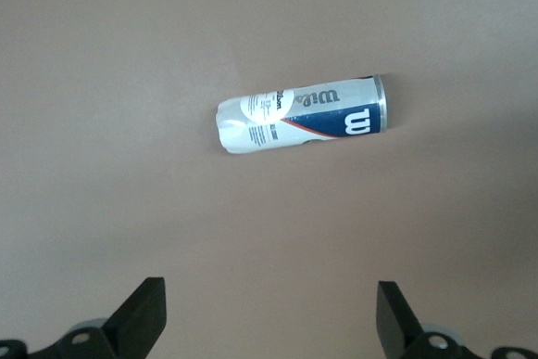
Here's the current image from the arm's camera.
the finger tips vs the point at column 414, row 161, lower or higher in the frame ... Lower.
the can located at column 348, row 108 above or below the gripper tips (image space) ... Above.
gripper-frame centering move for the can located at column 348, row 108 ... Right: 7.6 centimetres and up: 10.8 centimetres.
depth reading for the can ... 43.7 centimetres.
